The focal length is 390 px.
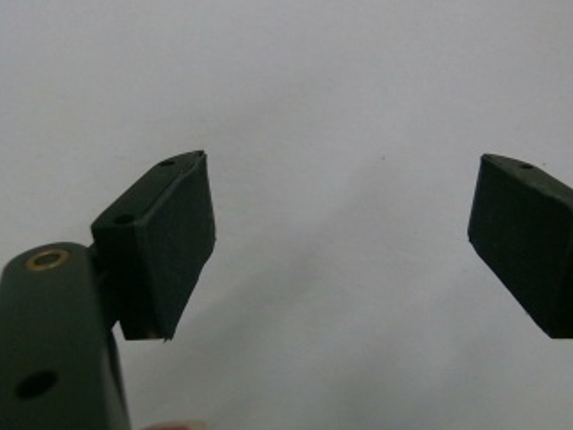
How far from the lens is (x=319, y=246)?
150mm

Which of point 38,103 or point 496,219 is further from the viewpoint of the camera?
point 38,103

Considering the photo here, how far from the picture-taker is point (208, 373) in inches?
5.21

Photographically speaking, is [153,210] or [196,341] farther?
[196,341]

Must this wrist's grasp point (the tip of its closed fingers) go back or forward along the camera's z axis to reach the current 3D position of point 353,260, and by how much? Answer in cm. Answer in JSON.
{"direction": "forward", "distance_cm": 4.1}

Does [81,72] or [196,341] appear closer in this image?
[196,341]

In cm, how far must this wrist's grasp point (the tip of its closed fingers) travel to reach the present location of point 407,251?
5.7

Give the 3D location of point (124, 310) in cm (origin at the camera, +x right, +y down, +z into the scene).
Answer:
(-3.3, 2.0, 8.3)

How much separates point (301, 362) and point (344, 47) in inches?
5.87

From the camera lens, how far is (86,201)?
0.523ft

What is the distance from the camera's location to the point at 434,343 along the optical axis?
0.443 ft

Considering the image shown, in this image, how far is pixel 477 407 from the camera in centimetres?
12.6

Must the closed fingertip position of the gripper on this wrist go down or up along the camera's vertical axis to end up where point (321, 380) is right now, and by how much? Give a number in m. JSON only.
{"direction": "down", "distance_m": 0.061}

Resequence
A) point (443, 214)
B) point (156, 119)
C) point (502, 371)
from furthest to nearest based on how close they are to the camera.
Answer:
1. point (156, 119)
2. point (443, 214)
3. point (502, 371)

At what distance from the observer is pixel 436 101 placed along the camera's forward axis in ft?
0.586

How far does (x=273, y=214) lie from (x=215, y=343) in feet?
0.172

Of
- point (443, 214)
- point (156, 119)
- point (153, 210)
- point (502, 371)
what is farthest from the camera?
point (156, 119)

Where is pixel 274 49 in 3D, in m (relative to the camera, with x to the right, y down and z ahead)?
(-0.005, -0.082, 0.192)

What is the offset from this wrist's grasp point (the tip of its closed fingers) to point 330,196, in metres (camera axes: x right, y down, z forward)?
(0.004, -0.003, 0.052)

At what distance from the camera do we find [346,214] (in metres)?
0.156

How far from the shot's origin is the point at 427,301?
0.141 m

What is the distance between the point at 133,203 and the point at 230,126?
0.098 metres

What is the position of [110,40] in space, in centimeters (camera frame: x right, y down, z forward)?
(-8.4, -8.4, 19.4)

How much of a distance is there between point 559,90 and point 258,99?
0.149 meters

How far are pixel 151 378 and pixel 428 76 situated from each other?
17.5 centimetres

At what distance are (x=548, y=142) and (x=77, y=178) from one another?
0.206 metres

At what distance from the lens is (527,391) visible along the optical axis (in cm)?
12.8
